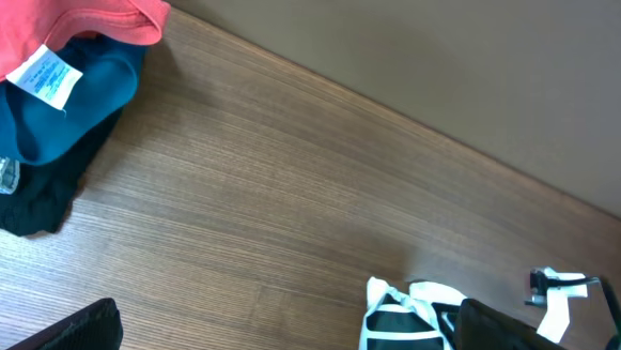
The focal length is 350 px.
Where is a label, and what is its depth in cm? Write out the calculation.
Location: (45, 76)
Edges: (32, 94), (57, 56)
Apparent size = √((57 − 32)² + (94 − 56)²) = 45 px
Physical size ≈ 3.3 cm
Distance = focal length × physical size / apparent size = 350 × 3.3 / 45 = 25.7 cm
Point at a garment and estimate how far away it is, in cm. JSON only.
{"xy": [18, 128], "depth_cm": 25.8}
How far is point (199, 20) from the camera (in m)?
0.427
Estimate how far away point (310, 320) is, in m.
0.396
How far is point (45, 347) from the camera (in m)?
0.067
